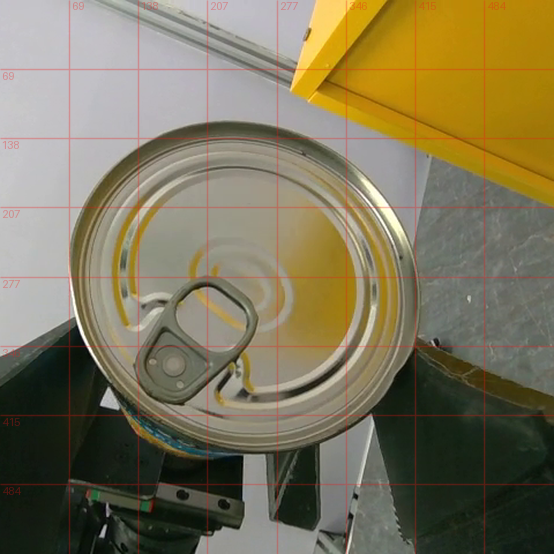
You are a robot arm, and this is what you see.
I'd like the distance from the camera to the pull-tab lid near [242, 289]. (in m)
0.111 m.
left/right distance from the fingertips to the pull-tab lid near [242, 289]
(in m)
Right by 0.004 m.
